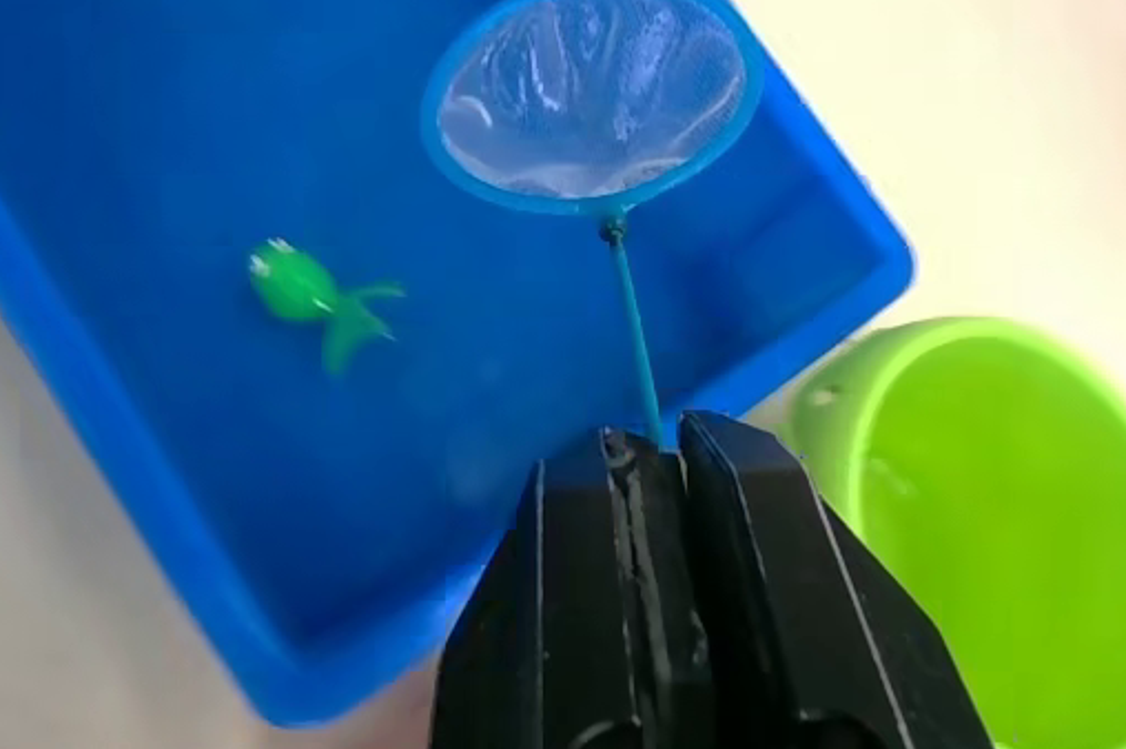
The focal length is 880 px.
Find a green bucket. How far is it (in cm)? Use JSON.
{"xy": [1082, 539], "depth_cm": 24.1}
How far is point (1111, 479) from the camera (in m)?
0.235
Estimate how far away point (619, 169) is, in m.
0.185
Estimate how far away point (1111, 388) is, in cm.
22.8
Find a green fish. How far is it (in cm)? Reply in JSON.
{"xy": [300, 291], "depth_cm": 21.9}
